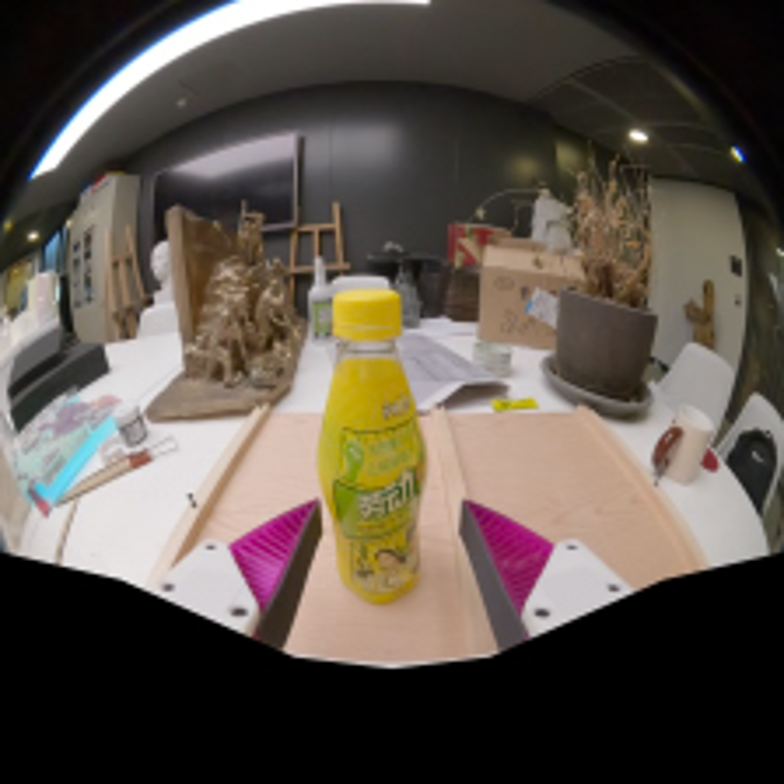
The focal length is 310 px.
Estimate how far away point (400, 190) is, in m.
2.066
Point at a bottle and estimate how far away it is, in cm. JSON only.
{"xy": [372, 449], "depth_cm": 14.2}
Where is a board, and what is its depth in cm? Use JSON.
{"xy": [579, 491], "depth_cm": 30.7}
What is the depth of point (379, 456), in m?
0.143
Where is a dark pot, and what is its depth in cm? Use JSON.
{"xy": [603, 344], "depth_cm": 43.4}
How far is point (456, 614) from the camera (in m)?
0.191
